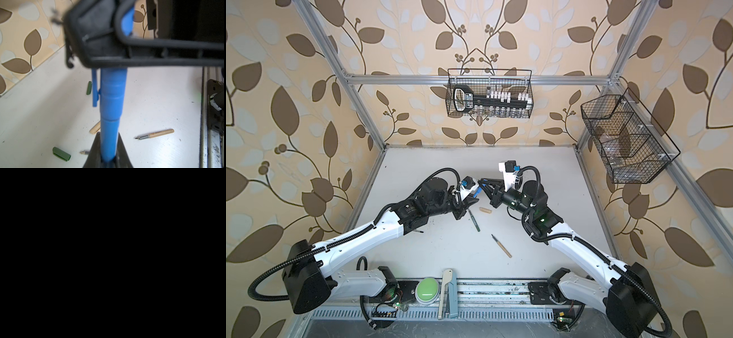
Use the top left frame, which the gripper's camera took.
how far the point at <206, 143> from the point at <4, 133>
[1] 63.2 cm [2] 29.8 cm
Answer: [1]
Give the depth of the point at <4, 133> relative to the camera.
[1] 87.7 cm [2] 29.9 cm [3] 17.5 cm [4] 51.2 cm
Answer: [2]
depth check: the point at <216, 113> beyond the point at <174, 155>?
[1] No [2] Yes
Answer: [2]
